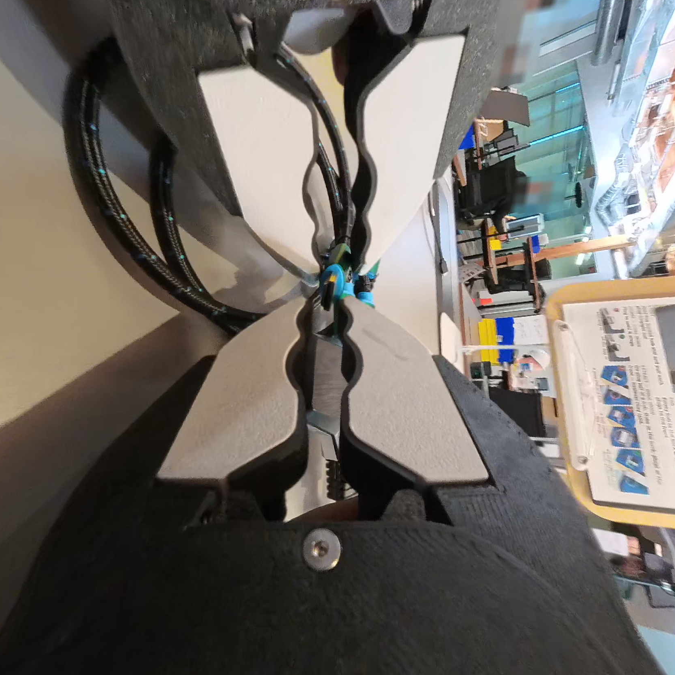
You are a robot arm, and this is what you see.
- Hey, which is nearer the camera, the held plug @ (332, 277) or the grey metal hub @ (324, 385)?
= held plug
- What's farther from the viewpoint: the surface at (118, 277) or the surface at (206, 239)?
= surface at (206, 239)
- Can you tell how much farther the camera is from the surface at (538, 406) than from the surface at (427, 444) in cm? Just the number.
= 263
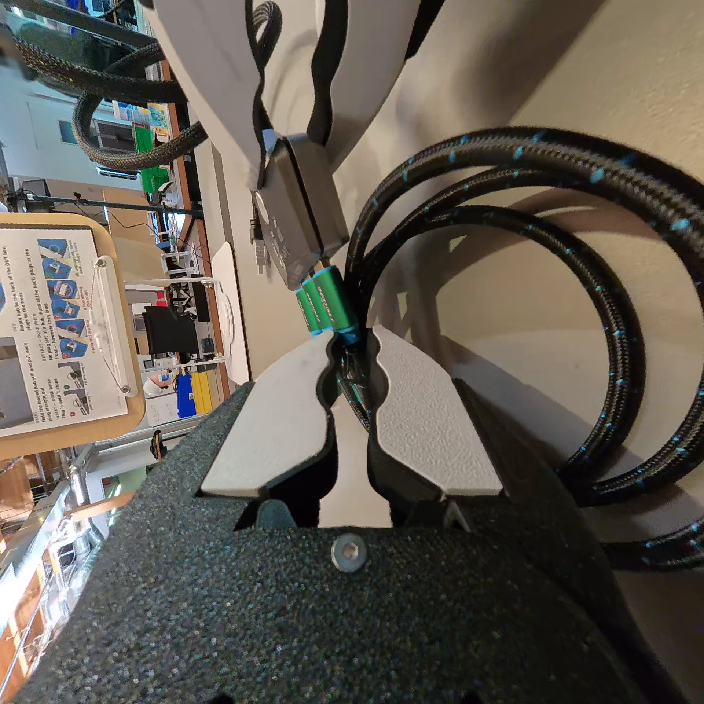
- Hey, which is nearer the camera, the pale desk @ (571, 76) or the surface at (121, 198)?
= pale desk @ (571, 76)
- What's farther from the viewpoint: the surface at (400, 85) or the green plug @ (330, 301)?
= surface at (400, 85)
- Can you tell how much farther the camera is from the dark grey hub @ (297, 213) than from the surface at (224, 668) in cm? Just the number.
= 7
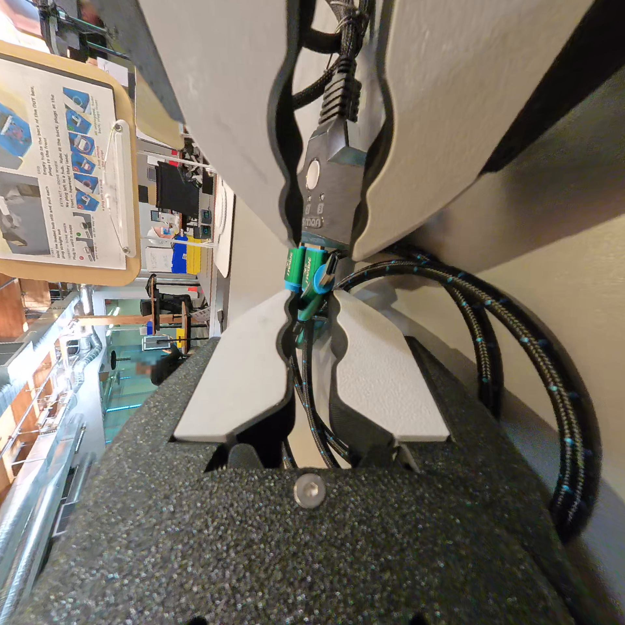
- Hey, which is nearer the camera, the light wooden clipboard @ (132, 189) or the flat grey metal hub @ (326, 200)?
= flat grey metal hub
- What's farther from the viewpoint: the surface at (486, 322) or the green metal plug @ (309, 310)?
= green metal plug @ (309, 310)
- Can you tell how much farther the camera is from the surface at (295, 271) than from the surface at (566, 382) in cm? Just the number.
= 6
